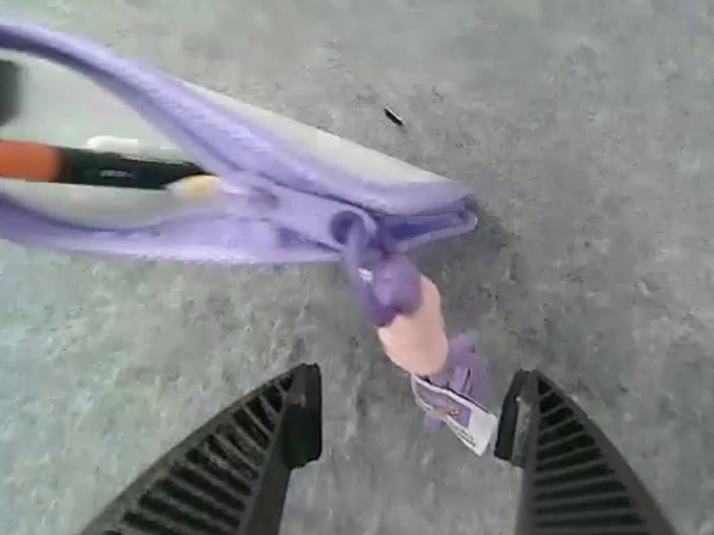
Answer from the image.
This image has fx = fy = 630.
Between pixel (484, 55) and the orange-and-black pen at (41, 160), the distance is 0.246 m.
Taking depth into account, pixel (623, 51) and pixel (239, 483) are 0.310 m apart.
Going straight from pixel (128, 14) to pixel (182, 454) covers 0.392 m.
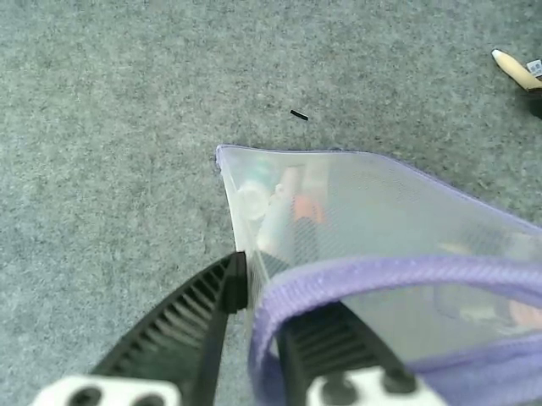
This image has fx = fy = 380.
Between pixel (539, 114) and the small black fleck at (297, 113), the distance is 0.194 m.
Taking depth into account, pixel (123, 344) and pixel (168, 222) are 0.199 m apart.
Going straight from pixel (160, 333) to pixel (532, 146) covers 0.328 m.
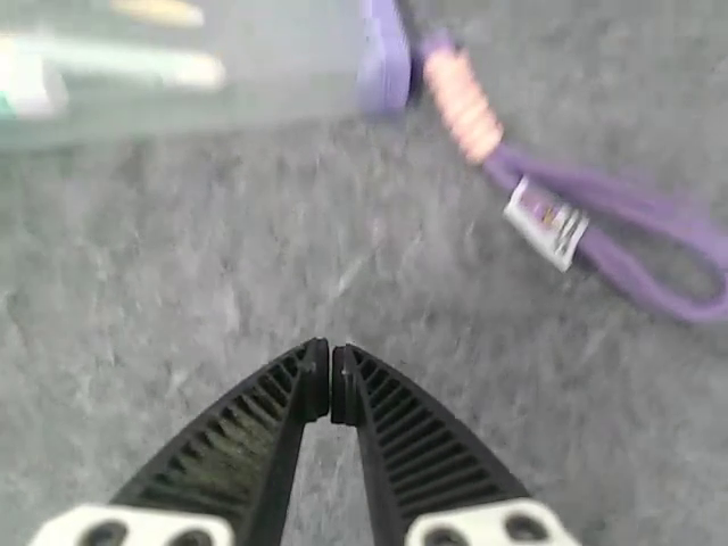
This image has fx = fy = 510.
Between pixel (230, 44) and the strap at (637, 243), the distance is 0.167 m.
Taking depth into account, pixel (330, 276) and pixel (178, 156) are 0.069 m apart.
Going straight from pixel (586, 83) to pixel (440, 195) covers 0.076 m.
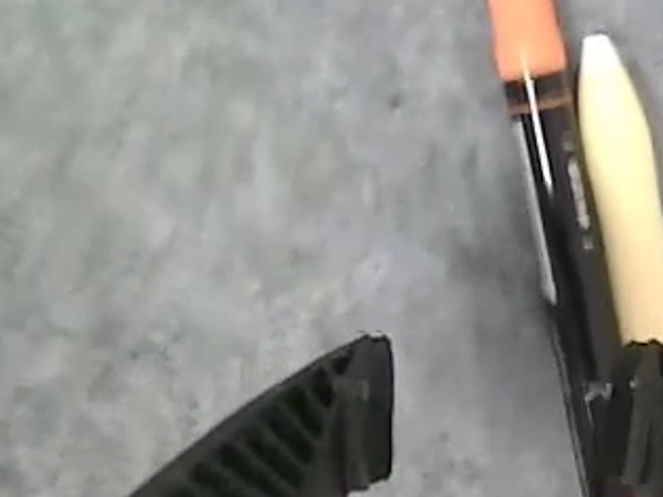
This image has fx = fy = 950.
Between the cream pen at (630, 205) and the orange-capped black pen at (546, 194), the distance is 0.013 m.
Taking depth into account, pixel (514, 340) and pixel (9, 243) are 0.080 m apart.
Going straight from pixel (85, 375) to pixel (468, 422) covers 0.061 m.
